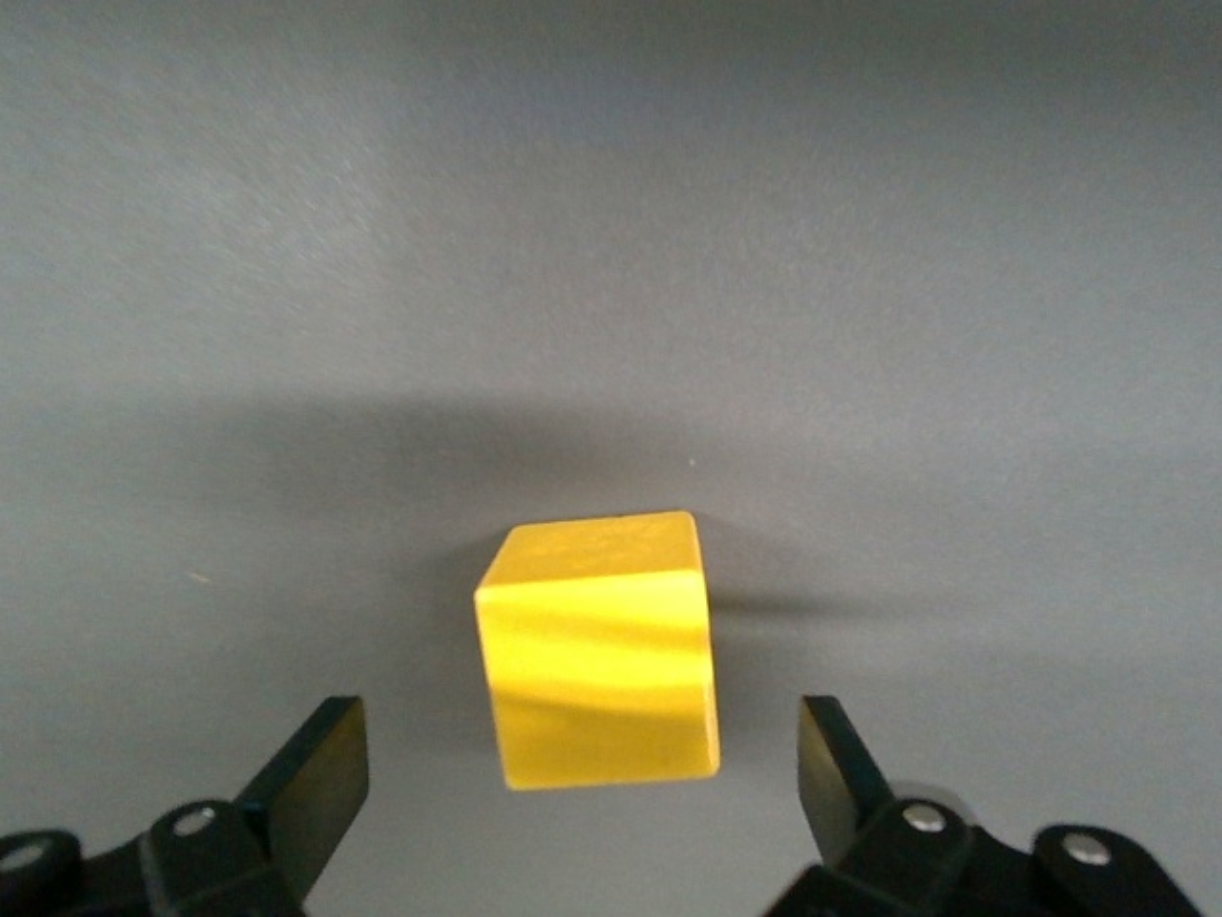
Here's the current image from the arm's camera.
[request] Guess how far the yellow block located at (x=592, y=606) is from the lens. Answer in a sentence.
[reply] Relative to the camera, the yellow block located at (x=592, y=606) sits at a depth of 6.1 inches.
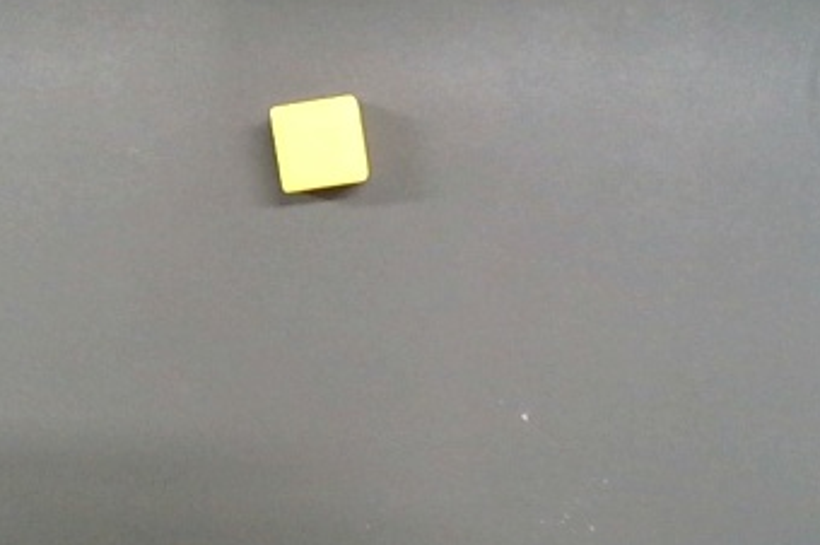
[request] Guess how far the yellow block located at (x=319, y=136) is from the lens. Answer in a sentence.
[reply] Relative to the camera, the yellow block located at (x=319, y=136) sits at a depth of 21.3 inches.
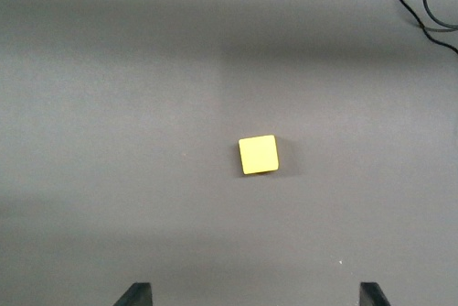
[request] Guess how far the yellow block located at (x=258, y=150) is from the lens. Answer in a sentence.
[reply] Relative to the camera, the yellow block located at (x=258, y=150) sits at a depth of 20.0 inches.
